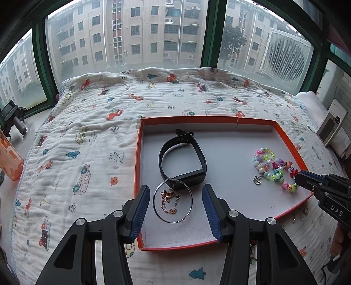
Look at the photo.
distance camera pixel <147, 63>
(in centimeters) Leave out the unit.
36.8
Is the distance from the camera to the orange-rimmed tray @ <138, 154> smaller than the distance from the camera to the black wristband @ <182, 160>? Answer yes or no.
yes
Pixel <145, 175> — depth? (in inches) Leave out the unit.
7.1
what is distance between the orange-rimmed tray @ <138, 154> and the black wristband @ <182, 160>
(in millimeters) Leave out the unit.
67
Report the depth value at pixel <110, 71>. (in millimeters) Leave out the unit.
362
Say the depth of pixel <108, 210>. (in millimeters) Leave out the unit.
147
